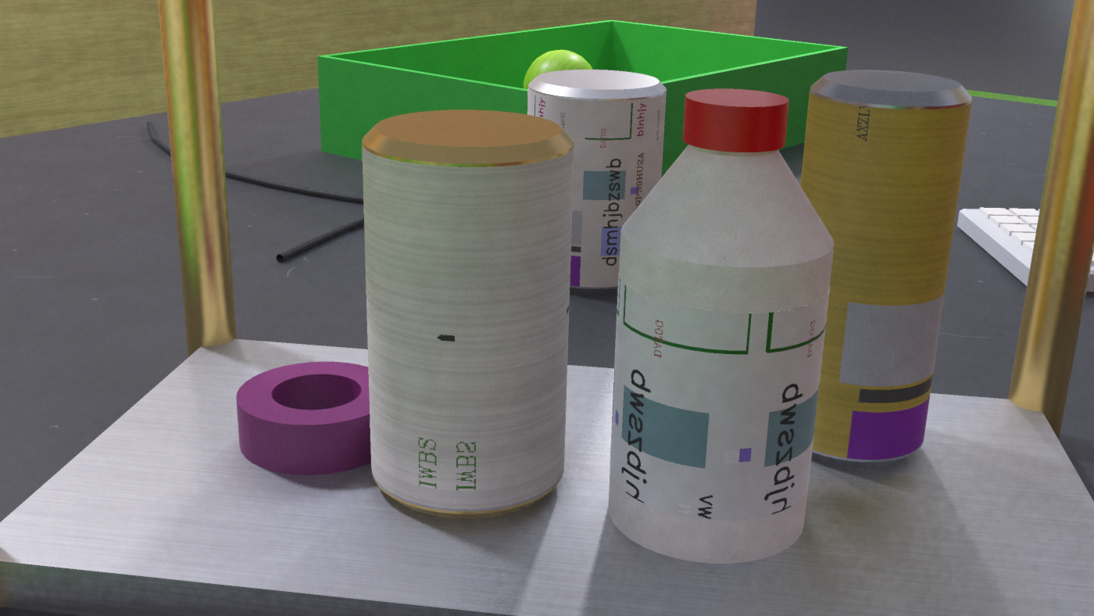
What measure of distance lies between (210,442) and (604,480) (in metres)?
0.144

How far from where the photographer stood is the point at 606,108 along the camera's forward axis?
24.20 inches

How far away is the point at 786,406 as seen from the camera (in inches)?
14.04

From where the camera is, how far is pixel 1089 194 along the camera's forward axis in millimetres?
450

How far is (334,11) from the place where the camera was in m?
4.333

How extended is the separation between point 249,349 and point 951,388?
0.312 meters

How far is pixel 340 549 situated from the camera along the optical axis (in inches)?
14.62

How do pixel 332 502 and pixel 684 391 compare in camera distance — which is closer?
pixel 684 391

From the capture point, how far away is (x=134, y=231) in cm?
74.2

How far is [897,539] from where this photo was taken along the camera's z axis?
1.262 ft

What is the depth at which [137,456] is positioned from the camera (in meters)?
0.427

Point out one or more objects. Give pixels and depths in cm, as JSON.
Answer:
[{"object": "bottle", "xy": [719, 342], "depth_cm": 34.5}]

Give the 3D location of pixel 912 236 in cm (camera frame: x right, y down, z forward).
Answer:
(12.1, -2.4, 39.9)

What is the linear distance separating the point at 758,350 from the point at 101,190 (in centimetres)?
61.8

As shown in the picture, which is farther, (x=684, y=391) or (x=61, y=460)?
(x=61, y=460)

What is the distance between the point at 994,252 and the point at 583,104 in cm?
28.2

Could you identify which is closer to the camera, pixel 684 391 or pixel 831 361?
pixel 684 391

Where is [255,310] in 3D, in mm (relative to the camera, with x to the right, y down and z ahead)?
(-149, 1, 615)
